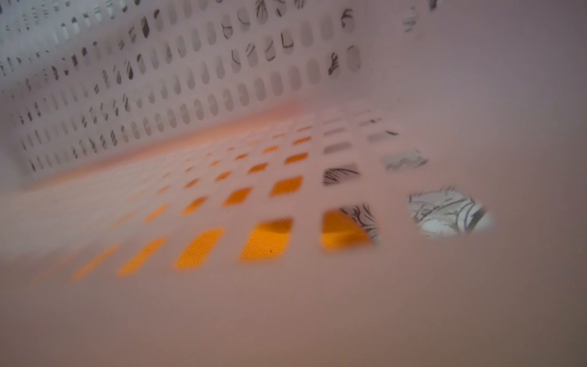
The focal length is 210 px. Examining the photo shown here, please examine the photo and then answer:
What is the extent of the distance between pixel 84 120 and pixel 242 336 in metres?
0.182

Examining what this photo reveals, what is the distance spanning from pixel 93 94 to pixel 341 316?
20.0 centimetres

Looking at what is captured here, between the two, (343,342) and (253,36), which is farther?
(253,36)

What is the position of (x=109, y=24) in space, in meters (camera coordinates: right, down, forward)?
(-0.114, -0.092, 0.130)

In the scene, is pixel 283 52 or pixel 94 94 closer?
pixel 283 52

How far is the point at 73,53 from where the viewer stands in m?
0.141

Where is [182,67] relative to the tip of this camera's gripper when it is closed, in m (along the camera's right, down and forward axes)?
(-0.066, -0.115, 0.031)

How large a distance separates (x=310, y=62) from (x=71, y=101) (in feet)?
0.578

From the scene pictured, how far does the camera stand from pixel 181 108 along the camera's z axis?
0.435ft

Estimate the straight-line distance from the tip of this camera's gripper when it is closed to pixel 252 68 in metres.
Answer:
0.113

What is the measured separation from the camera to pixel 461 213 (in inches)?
3.88

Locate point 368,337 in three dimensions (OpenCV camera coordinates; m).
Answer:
(0.025, 0.046, 0.065)

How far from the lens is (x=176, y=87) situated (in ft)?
0.427

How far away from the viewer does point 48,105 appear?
0.155 m

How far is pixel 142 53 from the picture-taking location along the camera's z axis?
131mm

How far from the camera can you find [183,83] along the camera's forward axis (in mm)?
129

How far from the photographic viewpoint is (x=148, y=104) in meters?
0.138

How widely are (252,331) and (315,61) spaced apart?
0.113 m

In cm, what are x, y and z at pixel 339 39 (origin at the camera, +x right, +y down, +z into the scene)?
(2.5, -6.4, 10.0)

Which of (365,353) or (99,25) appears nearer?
(365,353)

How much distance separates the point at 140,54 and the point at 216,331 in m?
0.154

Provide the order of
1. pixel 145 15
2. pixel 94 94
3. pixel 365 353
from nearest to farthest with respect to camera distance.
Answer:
pixel 365 353 → pixel 145 15 → pixel 94 94

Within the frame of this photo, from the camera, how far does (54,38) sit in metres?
0.140

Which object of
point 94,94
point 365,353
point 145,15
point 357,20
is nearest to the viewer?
point 365,353

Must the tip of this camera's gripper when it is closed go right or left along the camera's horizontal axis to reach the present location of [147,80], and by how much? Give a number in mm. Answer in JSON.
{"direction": "left", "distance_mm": 93}

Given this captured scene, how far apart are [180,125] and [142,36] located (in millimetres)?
54

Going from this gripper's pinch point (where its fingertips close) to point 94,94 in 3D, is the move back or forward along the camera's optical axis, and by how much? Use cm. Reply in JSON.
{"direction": "forward", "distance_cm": 5.0}
